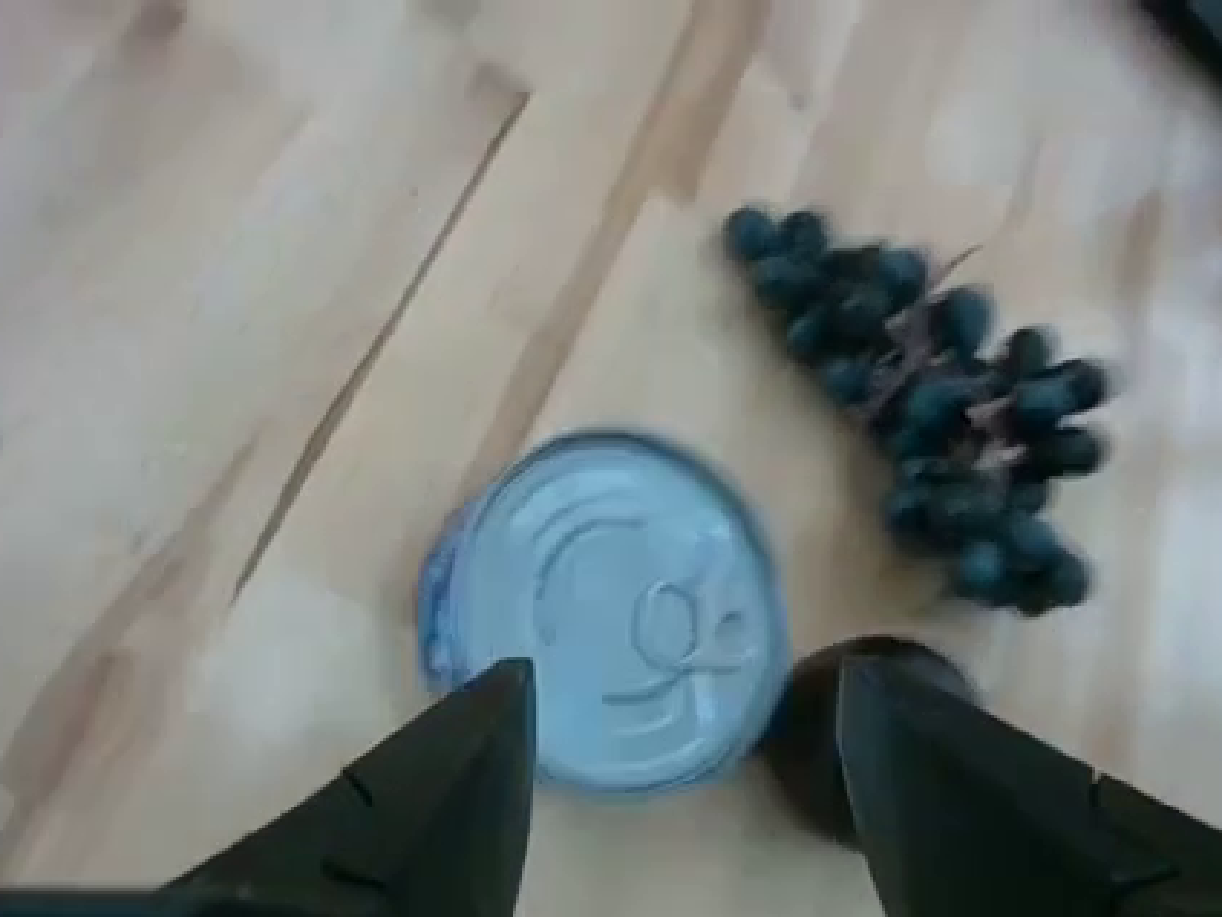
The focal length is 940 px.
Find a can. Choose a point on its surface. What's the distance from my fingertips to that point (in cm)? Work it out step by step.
Where the fingertips would meet: at (696, 690), depth ~ 11.0 cm
Can: at (598, 566), depth ~ 21.5 cm
Forward = object depth - fingertip depth = 21.5 - 11.0 = 10.5 cm
Right of the fingertips ~ -1.3 cm
Down from the fingertips ~ -1.0 cm
Distance = sqrt(forward**2 + right**2 + down**2) = sqrt(10.5**2 + (-1.3)**2 + (-1.0)**2) = 10.6 cm
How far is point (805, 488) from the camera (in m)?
0.288
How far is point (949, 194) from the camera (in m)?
0.352
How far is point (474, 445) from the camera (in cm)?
23.9
